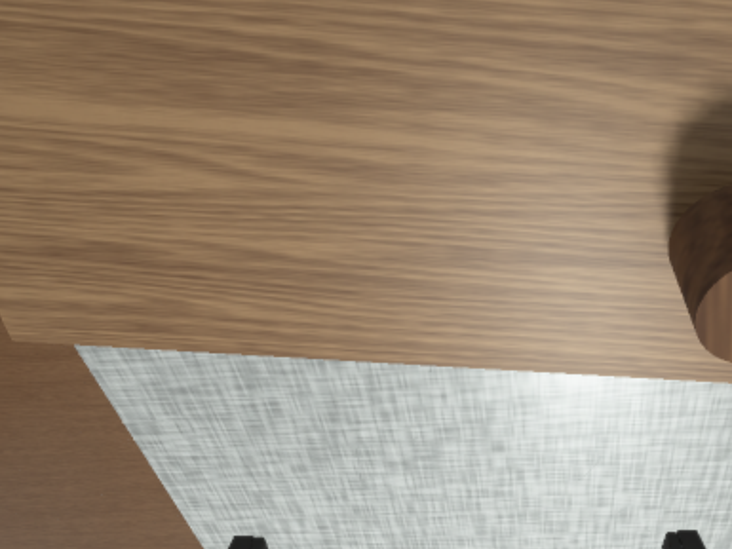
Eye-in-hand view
If I drew a straight line from the point at (693, 386) to the point at (173, 544), how long would it be? Use centimetres. Round it. -> 175 centimeters
Along the viewing direction, how far away is the point at (497, 170)? Use centimetres. Round it. -> 20 centimeters
Give me the direct distance from the point at (449, 302) to the point at (497, 170). Use centimetres. Round it. -> 6 centimeters
is the point at (137, 113) behind the point at (449, 302) depth-wise -> no
Which is the more faraway one, the point at (666, 145) or the point at (693, 386)? -> the point at (693, 386)
the depth at the point at (173, 544)? Use centimetres. Round it. -> 178 centimeters
The point at (691, 475) is how far from the camera? Use centimetres. Round it. -> 29 centimeters
How distant is the point at (666, 145) from the point at (691, 475)? Use centimetres. Round it. -> 18 centimeters
